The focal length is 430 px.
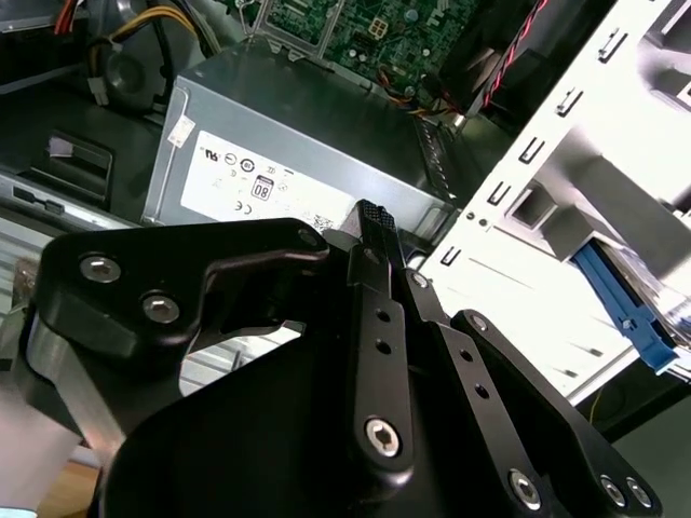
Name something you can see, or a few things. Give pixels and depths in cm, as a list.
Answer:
- bracket [624, 302]: 29.3 cm

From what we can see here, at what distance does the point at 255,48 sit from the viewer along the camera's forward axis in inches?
10.53

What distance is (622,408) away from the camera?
5.641 ft

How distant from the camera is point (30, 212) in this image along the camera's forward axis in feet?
0.69

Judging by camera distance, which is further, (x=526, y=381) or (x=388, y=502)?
(x=526, y=381)

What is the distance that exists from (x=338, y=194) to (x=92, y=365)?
0.15 meters

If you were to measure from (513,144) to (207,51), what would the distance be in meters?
0.22

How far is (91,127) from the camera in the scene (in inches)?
11.81

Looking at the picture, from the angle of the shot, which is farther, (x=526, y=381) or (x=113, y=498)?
(x=526, y=381)

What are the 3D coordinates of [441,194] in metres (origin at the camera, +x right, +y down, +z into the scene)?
(0.048, -0.031, 0.211)

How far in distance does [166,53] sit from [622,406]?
79.83 inches

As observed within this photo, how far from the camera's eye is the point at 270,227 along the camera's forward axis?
11.1 centimetres

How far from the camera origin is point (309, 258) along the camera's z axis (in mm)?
110

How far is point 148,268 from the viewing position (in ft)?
0.26

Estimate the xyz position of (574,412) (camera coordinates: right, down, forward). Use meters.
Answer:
(0.052, 0.035, 0.095)

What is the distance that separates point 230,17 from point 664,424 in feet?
6.85

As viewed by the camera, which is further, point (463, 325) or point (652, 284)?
point (652, 284)

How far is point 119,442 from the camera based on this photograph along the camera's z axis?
0.06 meters
